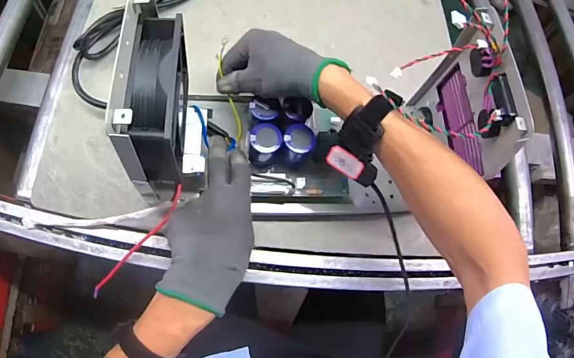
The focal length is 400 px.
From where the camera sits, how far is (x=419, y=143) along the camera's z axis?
33.2cm

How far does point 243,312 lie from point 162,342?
13.94 inches

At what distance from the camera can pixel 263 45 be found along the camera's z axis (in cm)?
38.7

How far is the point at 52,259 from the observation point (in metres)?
0.914

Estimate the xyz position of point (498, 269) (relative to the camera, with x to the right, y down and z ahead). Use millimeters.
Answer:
(180, 82, 291)

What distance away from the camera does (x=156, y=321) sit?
0.325 metres

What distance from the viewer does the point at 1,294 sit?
2.243ft

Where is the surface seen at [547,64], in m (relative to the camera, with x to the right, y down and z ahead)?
(0.586, -0.203, 0.698)

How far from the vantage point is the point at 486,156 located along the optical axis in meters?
0.379

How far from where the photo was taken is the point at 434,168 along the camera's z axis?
1.060 feet

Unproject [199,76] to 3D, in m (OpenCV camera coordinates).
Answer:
(-0.115, -0.136, 0.500)

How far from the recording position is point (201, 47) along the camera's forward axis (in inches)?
20.48

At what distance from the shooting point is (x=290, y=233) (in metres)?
0.478
